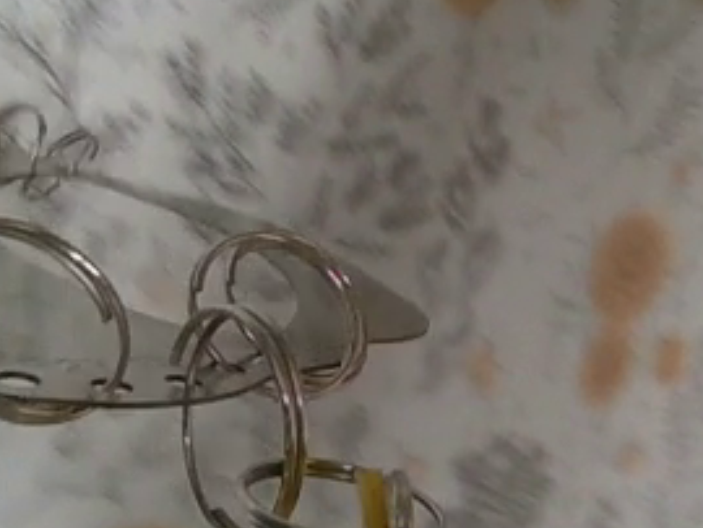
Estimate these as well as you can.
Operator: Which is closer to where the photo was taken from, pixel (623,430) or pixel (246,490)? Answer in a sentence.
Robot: Pixel (246,490) is nearer.
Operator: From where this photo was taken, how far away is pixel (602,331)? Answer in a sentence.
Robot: The depth is 40.1 cm.
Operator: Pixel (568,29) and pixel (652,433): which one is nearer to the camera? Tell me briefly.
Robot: Pixel (568,29), by the look of it.
